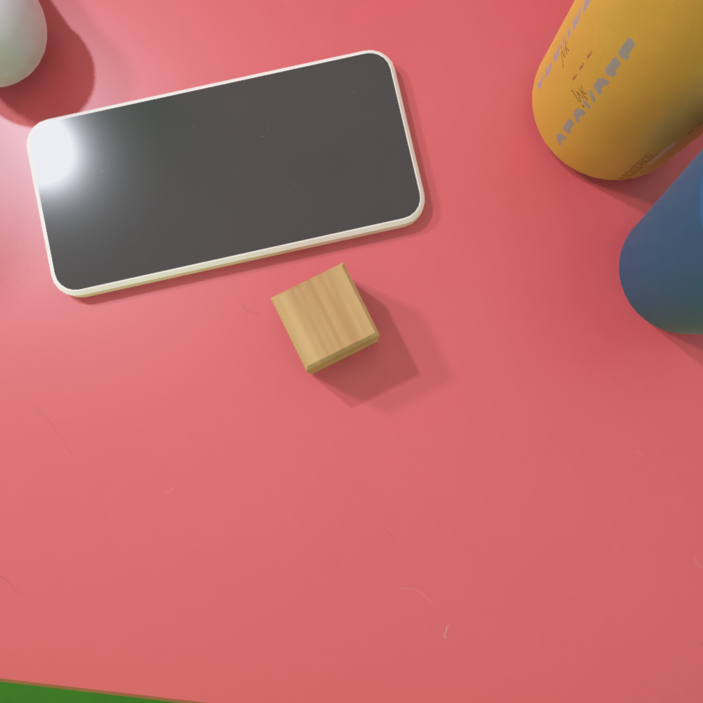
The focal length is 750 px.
the phone seen at (224, 173) depth from viewpoint ... 298 mm
more distant of the block seen at (326, 318) / pixel (604, 35) ... the block seen at (326, 318)
point-to-point distance the phone seen at (224, 173)–pixel (621, 192) ... 160 mm
pixel (8, 316) distance to camera ... 302 mm
